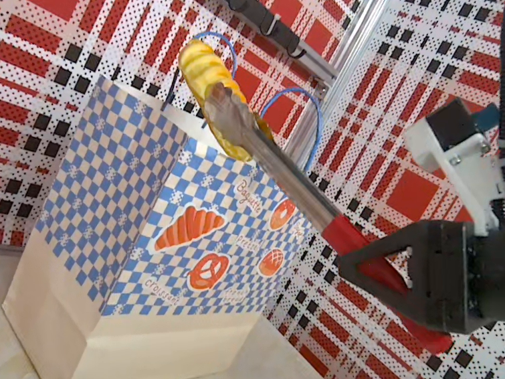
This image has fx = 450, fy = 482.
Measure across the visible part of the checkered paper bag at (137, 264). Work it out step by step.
Physical span ≈ 30.4 cm
Edges: (38, 219), (257, 320)
Span in pixels = sqrt((257 - 38)^2 + (320 - 219)^2) = 241 px
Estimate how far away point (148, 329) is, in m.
0.466
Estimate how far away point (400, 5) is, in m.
0.885
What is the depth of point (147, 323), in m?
0.461
